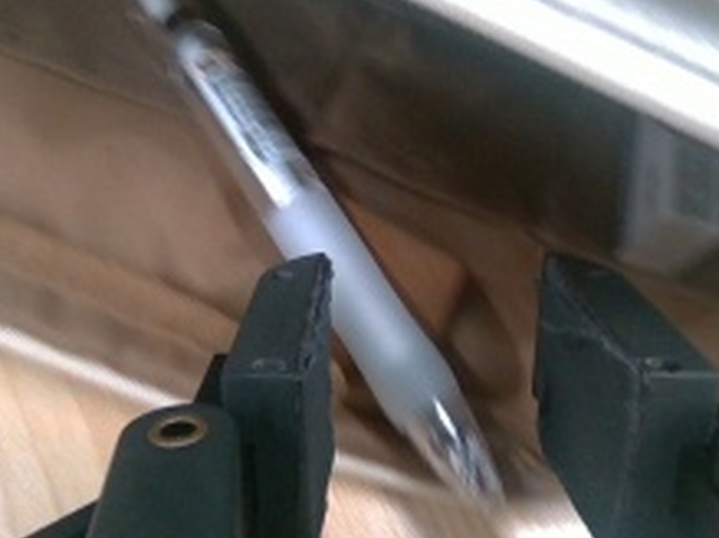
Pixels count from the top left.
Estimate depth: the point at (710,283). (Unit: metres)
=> 0.124
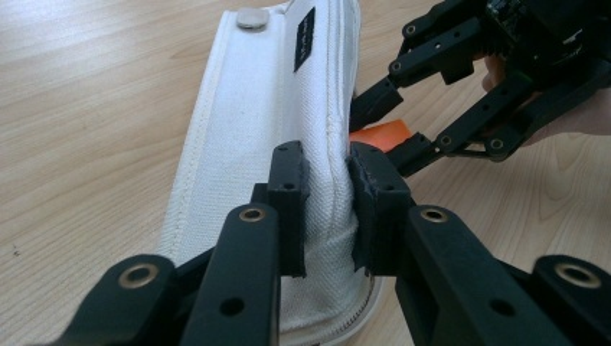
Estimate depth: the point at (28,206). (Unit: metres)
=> 0.161
